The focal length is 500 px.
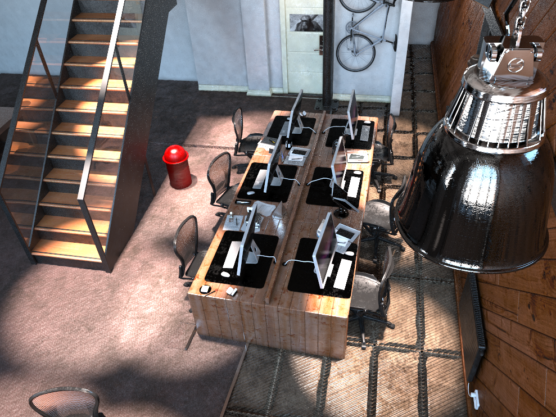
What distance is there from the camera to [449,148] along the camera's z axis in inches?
51.1

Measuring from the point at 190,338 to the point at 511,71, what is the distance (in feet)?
17.2

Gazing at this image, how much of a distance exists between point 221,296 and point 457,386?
8.73 ft

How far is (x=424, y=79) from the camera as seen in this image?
10724mm

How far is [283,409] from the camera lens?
16.9 ft

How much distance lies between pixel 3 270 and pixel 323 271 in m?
4.56

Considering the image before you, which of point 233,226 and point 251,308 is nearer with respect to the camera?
point 251,308

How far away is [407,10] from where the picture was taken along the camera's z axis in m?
8.34

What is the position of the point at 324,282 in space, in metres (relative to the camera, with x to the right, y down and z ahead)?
(0.49, 0.79, 5.28)

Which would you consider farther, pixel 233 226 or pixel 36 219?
pixel 36 219

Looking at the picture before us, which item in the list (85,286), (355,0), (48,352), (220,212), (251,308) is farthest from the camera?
(355,0)

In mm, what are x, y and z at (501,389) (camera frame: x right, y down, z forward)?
(1858, 1510, 4157)

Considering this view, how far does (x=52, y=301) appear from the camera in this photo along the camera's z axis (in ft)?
21.0

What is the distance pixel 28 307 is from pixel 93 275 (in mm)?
858

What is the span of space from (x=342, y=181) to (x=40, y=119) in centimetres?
419

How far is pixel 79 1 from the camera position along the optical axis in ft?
24.3

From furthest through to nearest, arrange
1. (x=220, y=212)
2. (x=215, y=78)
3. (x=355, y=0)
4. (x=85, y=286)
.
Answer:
(x=215, y=78)
(x=355, y=0)
(x=220, y=212)
(x=85, y=286)

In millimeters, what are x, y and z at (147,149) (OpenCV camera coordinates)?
(-2379, -1082, 9085)

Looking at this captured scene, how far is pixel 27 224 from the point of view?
673 centimetres

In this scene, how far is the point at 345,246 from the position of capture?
5.86m

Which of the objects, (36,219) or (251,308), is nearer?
(251,308)

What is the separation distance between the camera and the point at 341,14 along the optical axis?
360 inches

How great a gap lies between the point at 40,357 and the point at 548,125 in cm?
566
